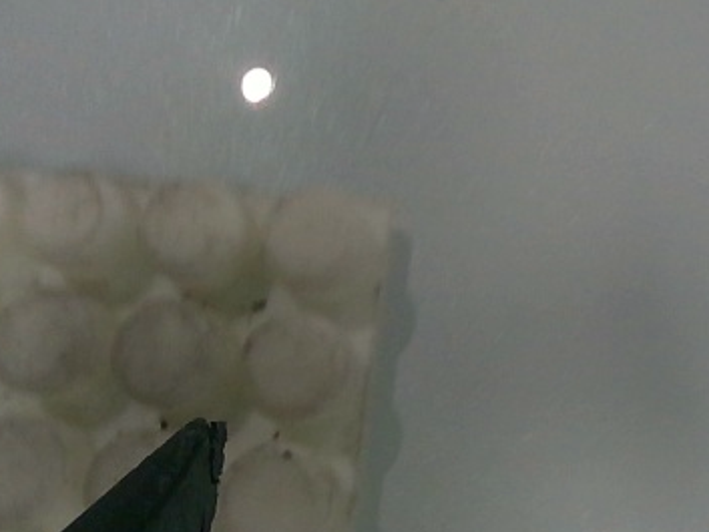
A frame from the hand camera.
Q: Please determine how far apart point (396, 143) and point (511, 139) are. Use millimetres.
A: 36 millimetres
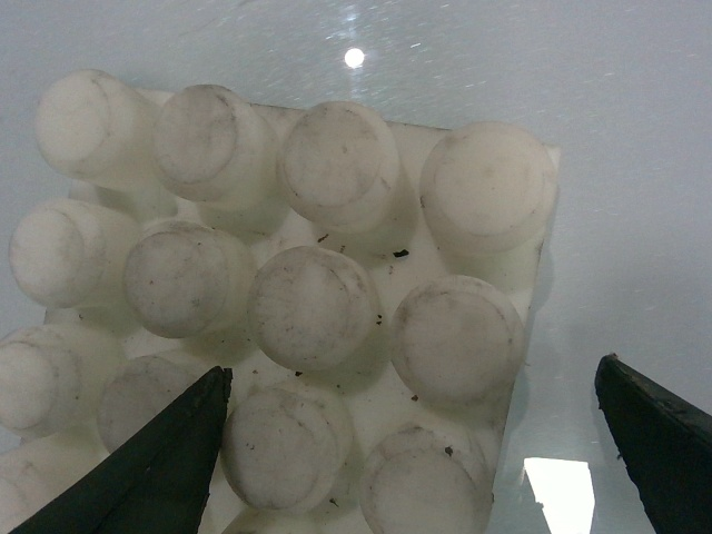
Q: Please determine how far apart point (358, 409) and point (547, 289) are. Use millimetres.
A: 60 millimetres
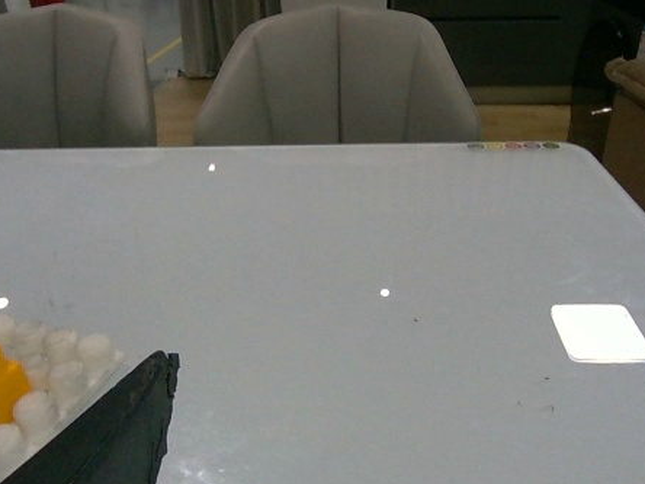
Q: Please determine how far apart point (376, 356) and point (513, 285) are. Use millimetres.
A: 174 millimetres
